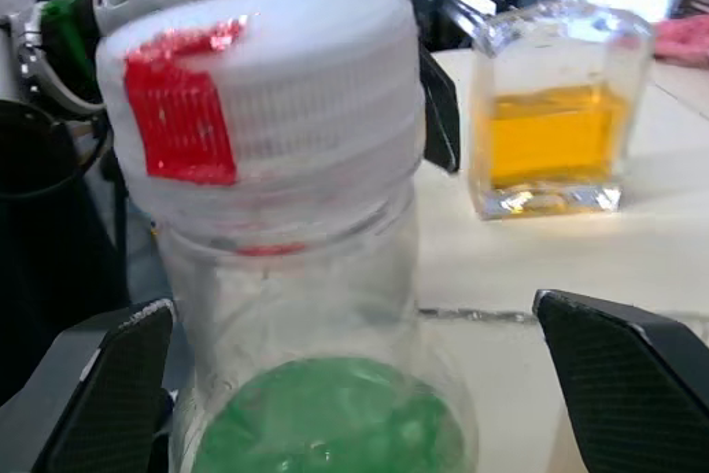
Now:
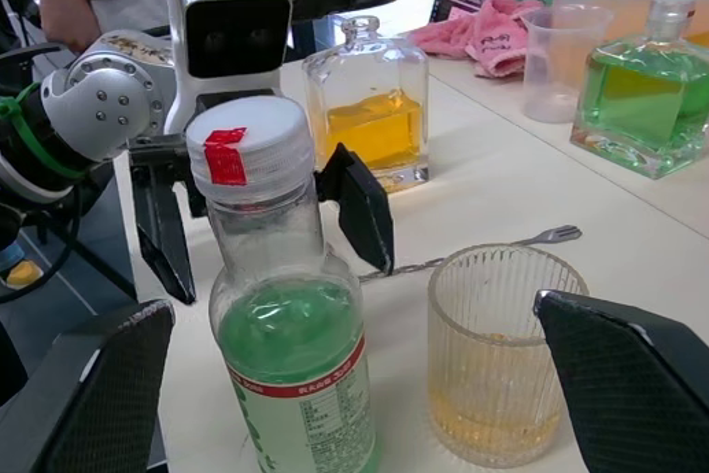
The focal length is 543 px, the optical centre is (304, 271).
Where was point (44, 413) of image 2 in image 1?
on the gripper
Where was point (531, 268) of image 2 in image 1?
out of view
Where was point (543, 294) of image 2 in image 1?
on the gripper
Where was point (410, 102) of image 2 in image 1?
[614, 98]
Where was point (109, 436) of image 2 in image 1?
on the gripper
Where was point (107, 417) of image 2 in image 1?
on the gripper
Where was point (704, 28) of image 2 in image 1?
out of view
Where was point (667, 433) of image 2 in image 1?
on the gripper
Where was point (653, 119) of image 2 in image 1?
out of view
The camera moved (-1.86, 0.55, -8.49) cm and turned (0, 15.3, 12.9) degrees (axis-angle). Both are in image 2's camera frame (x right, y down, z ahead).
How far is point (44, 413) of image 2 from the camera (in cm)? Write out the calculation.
Same point in image 1: it moves with the camera, so can't triangulate
Estimated depth ~ 6.3 cm
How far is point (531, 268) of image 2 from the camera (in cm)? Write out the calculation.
Same point in image 1: out of view, so can't triangulate
Estimated depth ~ 25.4 cm
